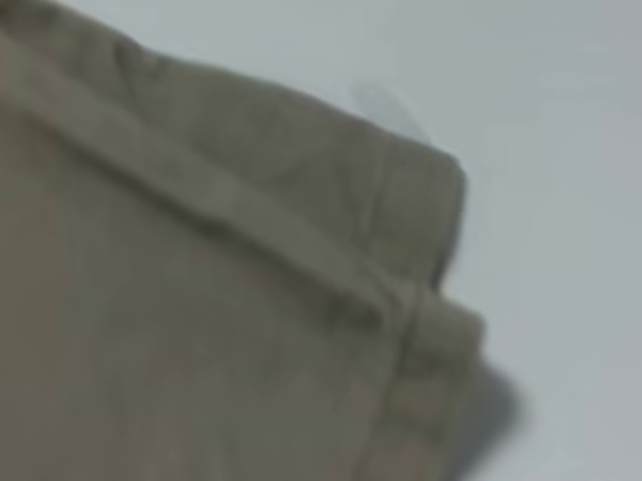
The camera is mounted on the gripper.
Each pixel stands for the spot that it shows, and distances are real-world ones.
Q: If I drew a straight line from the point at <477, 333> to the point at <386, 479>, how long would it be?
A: roughly 5.6 cm
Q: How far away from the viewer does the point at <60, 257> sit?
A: roughly 37.8 cm
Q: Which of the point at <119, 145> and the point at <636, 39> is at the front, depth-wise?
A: the point at <119, 145>
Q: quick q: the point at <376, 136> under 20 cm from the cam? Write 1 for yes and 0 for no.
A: 0
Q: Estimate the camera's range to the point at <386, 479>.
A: roughly 36.1 cm
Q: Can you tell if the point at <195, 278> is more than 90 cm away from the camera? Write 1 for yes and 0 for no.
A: 0
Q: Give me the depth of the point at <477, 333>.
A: roughly 39.1 cm
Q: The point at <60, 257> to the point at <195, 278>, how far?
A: roughly 4.1 cm
